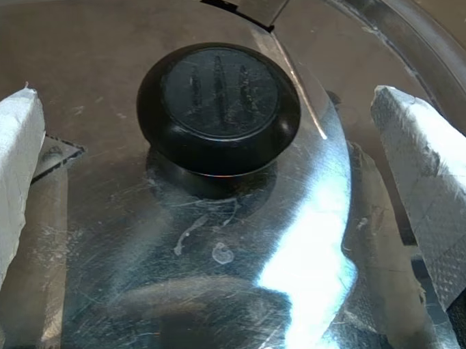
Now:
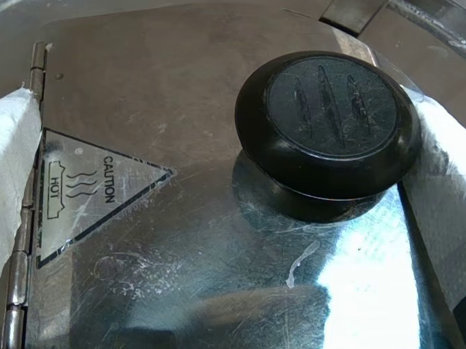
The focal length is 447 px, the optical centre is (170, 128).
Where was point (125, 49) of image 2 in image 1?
[48, 36]
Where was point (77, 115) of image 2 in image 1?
out of view
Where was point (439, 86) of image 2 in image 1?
[343, 68]
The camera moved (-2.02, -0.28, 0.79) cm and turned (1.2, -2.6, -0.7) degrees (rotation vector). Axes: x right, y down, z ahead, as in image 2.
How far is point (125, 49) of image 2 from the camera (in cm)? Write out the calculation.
In image 1: (48, 36)
Lens distortion: small
Without the rotation = (48, 36) rotated by (-1.2, 2.6, 0.7) degrees = (71, 45)
Disparity in x = 71 - 125 = -54 px
Pixels from centre = 71 - 170 = -99 px
Depth = (focal length × move right - pixels from centre × move ahead) / disparity = (447 × (-2.02) - (-99) × 0.79) / (-54) = (-902.94 - (-78.21)) / (-54) = -824.73 / (-54) = 15.3 cm
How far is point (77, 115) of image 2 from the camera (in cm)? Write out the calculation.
In image 1: out of view, so can't triangulate
Depth by eye ≈ 13.6 cm
